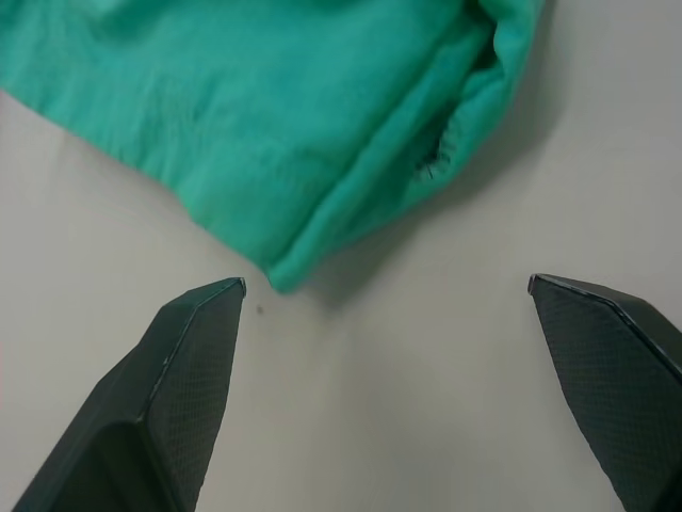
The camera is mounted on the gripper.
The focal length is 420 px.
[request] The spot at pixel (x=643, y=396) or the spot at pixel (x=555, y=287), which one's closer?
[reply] It's the spot at pixel (x=643, y=396).
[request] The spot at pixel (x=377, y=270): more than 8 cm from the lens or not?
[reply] yes
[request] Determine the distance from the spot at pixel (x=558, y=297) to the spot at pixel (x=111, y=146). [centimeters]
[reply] It comes to 13.8 cm.
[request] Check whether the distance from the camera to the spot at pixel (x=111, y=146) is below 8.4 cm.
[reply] no
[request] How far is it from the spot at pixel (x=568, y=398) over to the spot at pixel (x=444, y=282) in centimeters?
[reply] Close to 4.2 cm.
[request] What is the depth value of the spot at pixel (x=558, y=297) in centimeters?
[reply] About 8.7 cm from the camera.
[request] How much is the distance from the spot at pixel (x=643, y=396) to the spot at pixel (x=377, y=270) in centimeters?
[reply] ~7.6 cm
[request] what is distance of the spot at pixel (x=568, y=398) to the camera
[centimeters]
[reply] I'd estimate 8.4 cm.
